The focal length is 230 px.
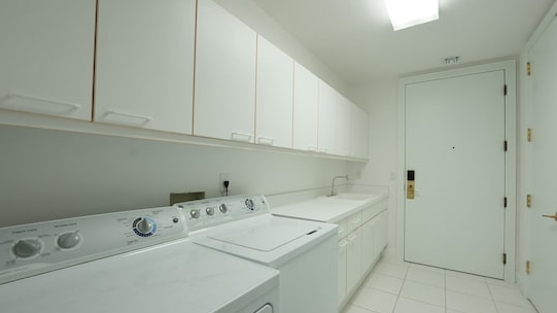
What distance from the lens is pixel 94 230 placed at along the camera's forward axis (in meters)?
0.89

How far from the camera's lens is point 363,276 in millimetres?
2186

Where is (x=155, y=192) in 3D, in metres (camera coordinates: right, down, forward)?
(-0.62, 0.19, 1.24)

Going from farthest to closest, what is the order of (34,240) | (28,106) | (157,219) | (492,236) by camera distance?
(492,236)
(157,219)
(34,240)
(28,106)

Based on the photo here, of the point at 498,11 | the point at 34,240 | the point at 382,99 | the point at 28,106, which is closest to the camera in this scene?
the point at 28,106

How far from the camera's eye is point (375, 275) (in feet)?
8.09

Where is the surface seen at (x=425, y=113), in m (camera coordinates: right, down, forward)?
(1.87, -0.53, 2.74)

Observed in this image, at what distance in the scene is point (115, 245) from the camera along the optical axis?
901mm

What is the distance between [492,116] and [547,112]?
0.85 meters

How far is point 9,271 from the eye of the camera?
2.34 ft

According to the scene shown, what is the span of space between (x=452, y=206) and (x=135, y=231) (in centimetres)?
310

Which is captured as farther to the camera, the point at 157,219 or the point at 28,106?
the point at 157,219

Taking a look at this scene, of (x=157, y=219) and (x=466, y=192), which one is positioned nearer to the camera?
(x=157, y=219)

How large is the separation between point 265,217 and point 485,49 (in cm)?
278

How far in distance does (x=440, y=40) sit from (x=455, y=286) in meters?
2.47

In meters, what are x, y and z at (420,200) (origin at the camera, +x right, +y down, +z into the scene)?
(1.82, 0.56, 2.72)

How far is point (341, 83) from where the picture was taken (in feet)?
10.5

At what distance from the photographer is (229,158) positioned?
1.63 m

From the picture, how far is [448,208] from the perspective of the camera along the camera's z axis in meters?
2.54

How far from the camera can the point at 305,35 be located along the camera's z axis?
2.22 m

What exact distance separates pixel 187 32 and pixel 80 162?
0.70 metres

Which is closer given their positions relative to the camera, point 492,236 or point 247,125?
point 247,125

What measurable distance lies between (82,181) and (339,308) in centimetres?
182
